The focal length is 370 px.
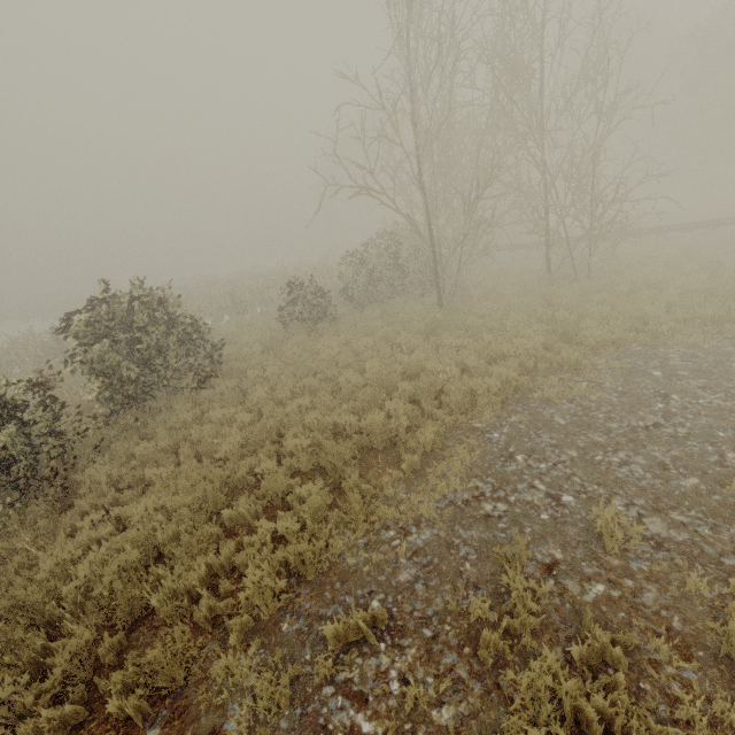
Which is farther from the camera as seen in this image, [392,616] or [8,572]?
[8,572]

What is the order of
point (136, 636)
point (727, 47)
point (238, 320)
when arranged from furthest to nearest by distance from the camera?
1. point (727, 47)
2. point (238, 320)
3. point (136, 636)

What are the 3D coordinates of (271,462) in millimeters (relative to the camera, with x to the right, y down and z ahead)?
(-1735, 1714, 6648)

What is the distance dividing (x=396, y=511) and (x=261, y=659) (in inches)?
96.6

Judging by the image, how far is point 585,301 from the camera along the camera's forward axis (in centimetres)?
1258

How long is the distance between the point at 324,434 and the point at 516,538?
4149 mm

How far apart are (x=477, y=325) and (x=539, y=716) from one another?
9.67 meters

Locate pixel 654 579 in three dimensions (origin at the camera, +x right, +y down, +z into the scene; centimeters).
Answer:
(313, 232, 402)

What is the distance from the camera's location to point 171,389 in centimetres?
1124

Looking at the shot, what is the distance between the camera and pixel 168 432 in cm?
840

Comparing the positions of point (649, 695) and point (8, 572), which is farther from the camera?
point (8, 572)

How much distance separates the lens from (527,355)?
9.50 meters

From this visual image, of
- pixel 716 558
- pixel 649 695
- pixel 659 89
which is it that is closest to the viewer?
pixel 649 695

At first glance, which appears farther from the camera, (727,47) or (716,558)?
(727,47)

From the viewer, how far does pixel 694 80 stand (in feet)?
77.2

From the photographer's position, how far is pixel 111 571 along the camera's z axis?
189 inches

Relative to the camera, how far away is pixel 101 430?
891 cm

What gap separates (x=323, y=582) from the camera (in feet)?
15.3

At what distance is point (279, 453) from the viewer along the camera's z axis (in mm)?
7348

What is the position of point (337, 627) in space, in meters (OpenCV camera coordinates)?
(-0.32, 2.76, 3.89)

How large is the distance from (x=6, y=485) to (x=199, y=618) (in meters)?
6.13
